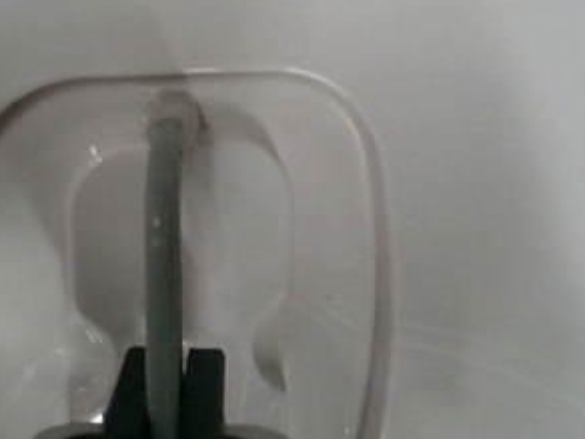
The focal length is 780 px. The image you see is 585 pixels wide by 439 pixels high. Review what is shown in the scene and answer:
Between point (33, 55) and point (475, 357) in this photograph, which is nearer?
point (33, 55)

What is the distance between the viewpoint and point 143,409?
0.454ft

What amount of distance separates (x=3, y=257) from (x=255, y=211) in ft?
0.19

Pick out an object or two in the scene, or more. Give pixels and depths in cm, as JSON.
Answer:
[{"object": "thin grey handle", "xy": [165, 241], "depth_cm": 13.7}]

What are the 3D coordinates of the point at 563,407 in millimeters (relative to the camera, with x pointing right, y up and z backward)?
(63, -43, -195)

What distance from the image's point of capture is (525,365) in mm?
191

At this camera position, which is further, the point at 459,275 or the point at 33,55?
the point at 459,275

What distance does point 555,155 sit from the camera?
0.18 metres

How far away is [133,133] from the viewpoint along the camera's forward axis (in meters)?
0.17

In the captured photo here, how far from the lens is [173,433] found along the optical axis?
0.444ft

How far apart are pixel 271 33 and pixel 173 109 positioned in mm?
27

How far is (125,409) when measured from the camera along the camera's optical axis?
138 mm

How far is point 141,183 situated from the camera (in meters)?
0.17

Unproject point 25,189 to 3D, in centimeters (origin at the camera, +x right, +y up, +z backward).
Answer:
(-6.0, 0.7, -16.9)

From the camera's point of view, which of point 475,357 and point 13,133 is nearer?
point 13,133

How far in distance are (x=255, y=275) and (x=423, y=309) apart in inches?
1.60

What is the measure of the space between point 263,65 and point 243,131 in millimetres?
15

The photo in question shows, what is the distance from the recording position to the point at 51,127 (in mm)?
166
